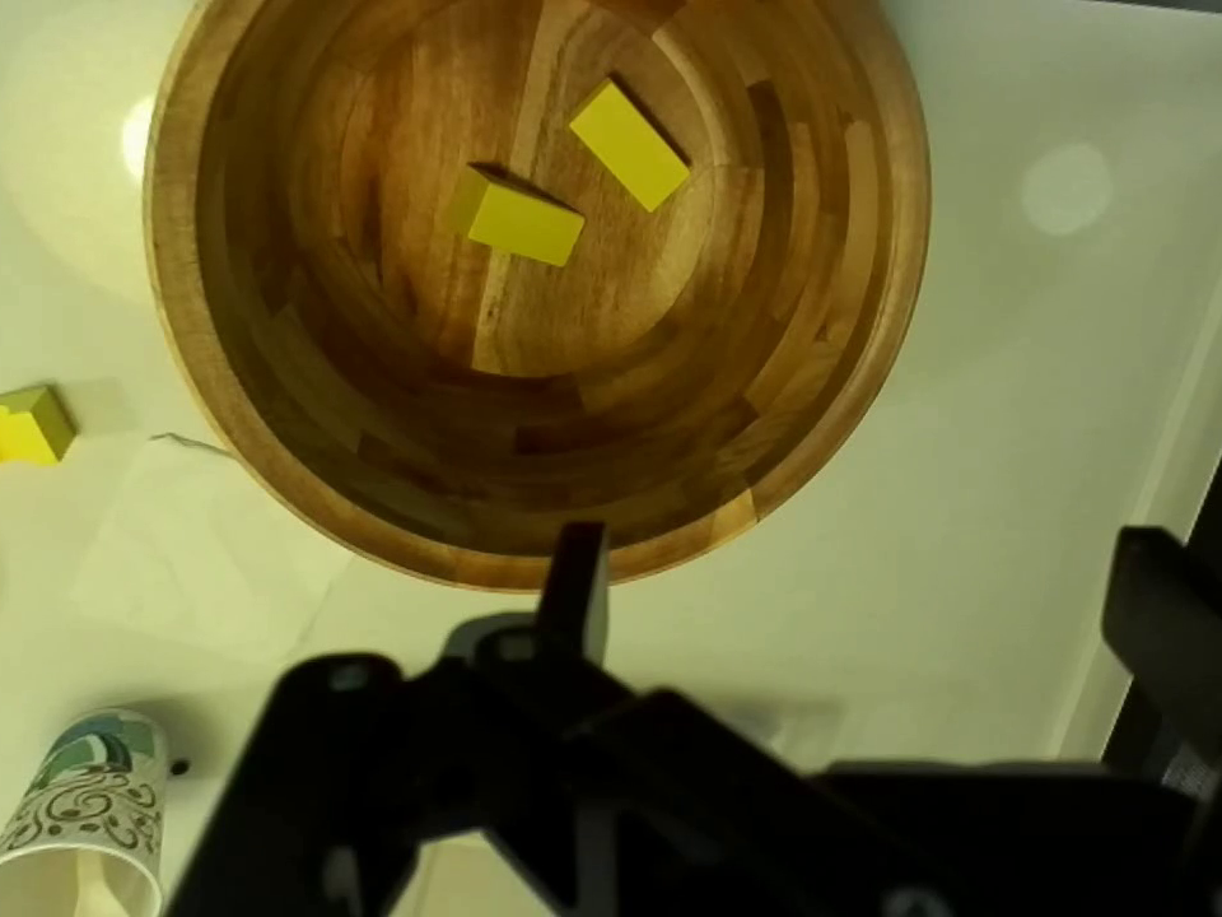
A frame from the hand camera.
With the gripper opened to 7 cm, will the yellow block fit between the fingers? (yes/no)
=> Yes.
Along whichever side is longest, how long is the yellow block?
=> 6.4 cm.
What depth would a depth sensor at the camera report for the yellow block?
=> 45.7 cm.
